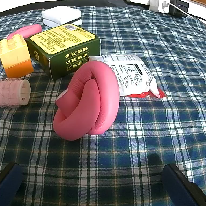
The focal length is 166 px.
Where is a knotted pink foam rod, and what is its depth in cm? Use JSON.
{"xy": [88, 100], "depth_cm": 11.4}
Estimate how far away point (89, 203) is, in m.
0.100
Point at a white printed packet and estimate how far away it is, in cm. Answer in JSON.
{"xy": [131, 76], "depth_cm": 13.6}
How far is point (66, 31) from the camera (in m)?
0.176
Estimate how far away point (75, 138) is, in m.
0.115
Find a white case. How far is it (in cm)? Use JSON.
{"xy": [61, 14], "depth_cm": 22.9}
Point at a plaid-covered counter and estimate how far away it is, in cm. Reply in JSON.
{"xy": [144, 148], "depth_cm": 12.3}
